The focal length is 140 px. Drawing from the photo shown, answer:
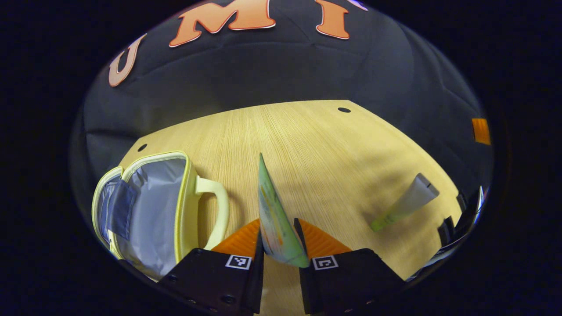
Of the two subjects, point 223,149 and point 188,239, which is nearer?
point 188,239

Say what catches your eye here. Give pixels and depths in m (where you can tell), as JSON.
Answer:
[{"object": "flat green skin care sachet", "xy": [272, 210]}, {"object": "light wooden table", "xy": [307, 140], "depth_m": 0.331}, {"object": "small pale-yellow suitcase", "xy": [149, 210]}]

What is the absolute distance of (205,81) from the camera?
0.389 metres

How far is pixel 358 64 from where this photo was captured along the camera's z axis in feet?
1.310

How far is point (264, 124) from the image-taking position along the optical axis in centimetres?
40.0

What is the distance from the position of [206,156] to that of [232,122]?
0.184 meters

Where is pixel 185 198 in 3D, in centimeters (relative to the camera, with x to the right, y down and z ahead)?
(-13.0, 5.9, 15.5)

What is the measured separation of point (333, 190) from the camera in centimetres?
21.8

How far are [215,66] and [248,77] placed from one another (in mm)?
136

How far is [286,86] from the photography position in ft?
1.543

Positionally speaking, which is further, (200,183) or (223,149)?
(223,149)

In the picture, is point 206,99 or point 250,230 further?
point 206,99

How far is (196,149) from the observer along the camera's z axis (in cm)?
32.8

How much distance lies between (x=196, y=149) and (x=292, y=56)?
478 mm

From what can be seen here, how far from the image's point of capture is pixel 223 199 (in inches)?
6.85

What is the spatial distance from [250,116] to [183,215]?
1.345 ft

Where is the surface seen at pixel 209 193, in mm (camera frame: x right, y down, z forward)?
(-127, 67, 223)

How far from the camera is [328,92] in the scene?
515 mm
